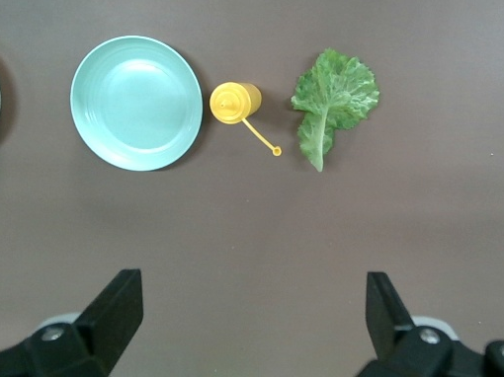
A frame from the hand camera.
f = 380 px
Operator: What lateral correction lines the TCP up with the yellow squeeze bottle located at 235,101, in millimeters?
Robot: Maybe 40 mm to the left.
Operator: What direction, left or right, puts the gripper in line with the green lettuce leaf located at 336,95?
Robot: The green lettuce leaf located at 336,95? right.
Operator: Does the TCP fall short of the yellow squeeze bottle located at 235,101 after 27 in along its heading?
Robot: nope
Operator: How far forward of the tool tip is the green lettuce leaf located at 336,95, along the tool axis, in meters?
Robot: 0.398 m along the approach axis.
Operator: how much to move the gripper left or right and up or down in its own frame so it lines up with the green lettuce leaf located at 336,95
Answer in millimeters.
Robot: It's 91 mm to the right and 81 mm up in the gripper's frame.
